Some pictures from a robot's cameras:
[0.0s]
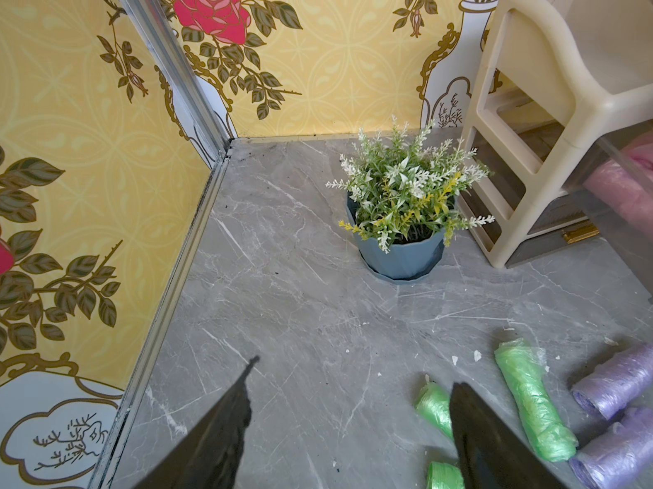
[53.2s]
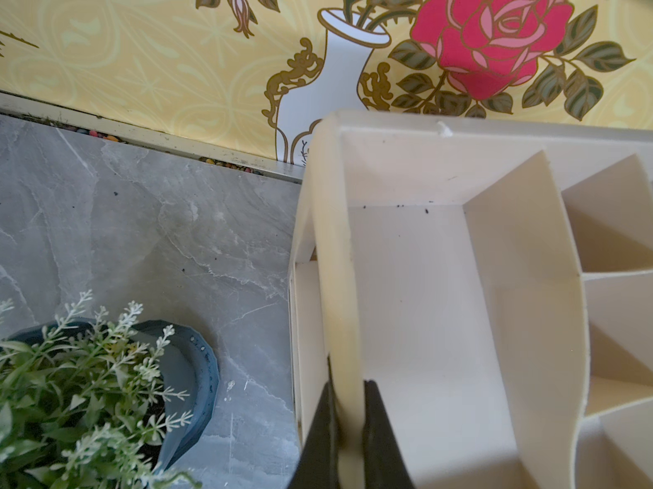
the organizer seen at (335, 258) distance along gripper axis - 1.5 centimetres
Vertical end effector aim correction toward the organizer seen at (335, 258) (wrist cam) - up
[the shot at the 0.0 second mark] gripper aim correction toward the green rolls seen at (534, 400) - right 20.4 centimetres, down 19.2 centimetres
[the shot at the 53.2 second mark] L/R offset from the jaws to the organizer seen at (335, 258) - left 0.3 centimetres
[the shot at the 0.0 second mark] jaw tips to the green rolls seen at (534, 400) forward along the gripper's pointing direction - 13.3 centimetres
